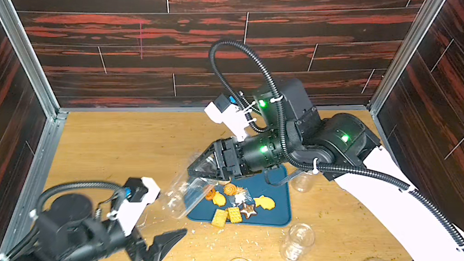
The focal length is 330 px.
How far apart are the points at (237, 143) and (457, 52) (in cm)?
71.3
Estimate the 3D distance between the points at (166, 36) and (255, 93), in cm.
59.6
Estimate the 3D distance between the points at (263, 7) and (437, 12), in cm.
48.7
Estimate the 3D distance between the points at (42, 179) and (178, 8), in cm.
67.8
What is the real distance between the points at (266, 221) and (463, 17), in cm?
72.5
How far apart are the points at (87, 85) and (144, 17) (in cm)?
34.7
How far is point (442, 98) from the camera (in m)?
0.91
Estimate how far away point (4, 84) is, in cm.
96.9
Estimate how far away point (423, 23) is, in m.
0.97
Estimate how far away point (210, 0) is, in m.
0.92
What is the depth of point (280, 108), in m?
0.46
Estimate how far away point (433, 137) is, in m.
0.95
